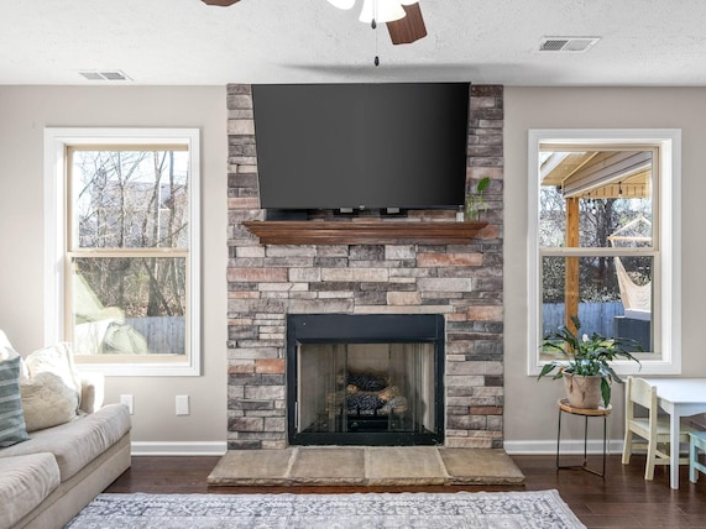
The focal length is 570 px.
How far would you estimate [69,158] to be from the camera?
4113 mm

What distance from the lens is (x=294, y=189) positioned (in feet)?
12.4

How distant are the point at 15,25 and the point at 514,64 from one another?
277 cm

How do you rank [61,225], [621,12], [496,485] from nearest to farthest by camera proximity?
[621,12] → [496,485] → [61,225]

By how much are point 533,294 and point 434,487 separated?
146cm

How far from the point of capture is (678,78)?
12.2ft

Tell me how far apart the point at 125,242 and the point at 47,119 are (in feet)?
3.20

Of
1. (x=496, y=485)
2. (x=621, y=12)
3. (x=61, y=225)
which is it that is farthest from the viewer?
(x=61, y=225)

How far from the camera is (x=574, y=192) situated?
4.09 meters

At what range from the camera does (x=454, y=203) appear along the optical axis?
149 inches

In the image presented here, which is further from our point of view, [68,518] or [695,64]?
[695,64]

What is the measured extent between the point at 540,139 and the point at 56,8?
296 cm

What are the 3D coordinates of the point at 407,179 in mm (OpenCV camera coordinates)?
(358, -556, 3763)

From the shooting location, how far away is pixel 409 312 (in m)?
3.91

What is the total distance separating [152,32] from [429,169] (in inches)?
71.4

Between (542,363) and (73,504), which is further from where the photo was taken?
(542,363)

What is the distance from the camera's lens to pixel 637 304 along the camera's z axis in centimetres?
410

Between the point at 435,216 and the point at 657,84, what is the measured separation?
1750 millimetres

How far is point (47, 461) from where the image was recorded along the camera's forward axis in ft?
8.90

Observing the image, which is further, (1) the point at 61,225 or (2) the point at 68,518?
(1) the point at 61,225

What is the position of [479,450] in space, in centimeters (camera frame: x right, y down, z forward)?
(85, 125, 384)

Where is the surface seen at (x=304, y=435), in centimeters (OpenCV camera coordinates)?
(-33, 117, 393)

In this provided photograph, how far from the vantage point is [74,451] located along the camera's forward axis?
295cm
